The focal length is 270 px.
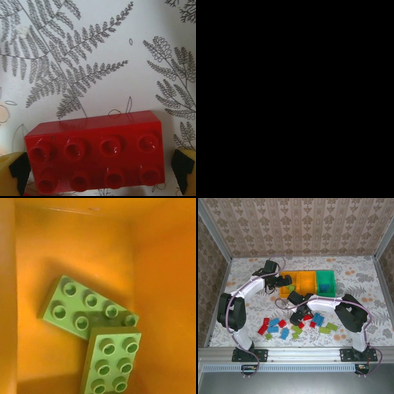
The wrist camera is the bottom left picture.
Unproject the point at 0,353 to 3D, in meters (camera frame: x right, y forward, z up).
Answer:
(-0.038, 0.104, -0.023)

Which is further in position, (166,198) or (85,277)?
(85,277)

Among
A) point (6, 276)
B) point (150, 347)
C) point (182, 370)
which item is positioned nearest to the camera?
point (6, 276)

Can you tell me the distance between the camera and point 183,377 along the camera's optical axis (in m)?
0.162

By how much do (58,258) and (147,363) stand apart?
10.0 centimetres

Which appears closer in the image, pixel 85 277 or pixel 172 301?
pixel 172 301

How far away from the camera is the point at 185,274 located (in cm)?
16.5

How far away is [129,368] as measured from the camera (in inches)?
7.00

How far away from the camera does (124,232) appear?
21.8 centimetres

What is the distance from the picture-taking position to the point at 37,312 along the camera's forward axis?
186 millimetres

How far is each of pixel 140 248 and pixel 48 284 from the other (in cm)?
7.5

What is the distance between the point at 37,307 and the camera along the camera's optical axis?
18.7 cm

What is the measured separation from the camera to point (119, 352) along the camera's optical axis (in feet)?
0.569

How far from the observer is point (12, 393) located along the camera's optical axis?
0.343ft

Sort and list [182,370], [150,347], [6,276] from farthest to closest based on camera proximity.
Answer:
[150,347], [182,370], [6,276]

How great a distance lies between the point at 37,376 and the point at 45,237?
9.7cm

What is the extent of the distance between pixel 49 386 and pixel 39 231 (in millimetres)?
108

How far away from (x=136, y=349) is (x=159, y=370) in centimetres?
2.7

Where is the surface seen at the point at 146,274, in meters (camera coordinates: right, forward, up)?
(0.036, 0.203, 0.015)

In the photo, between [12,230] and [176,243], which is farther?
[176,243]

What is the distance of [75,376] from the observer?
19.3 centimetres

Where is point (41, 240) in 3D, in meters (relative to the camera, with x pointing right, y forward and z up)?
(-0.039, 0.191, 0.038)
